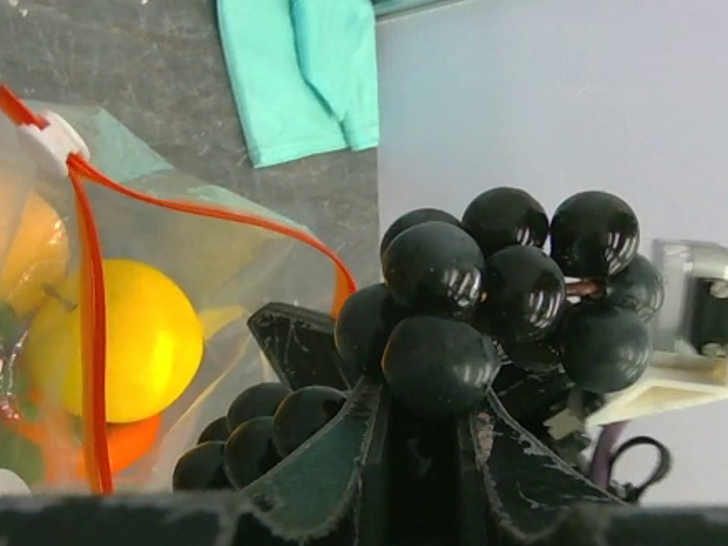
Input: The surface at x=319, y=115 to the surface at x=682, y=402, how far? Answer in metres. Tell me briefly.
Output: Roughly 0.569 m.
Input: In this photo, does the surface at x=211, y=64 lie less than 0.4 m from the point the shot was taken from?
Output: no
Input: what is distance between the surface at x=147, y=523 and the surface at x=675, y=109
Answer in metres. Tell me briefly.
Output: Straight line: 0.785 m.
Input: For the surface at x=319, y=115 and the surface at x=682, y=402, whose distance to the camera is larger? Tell me briefly.
Output: My answer is the surface at x=319, y=115.
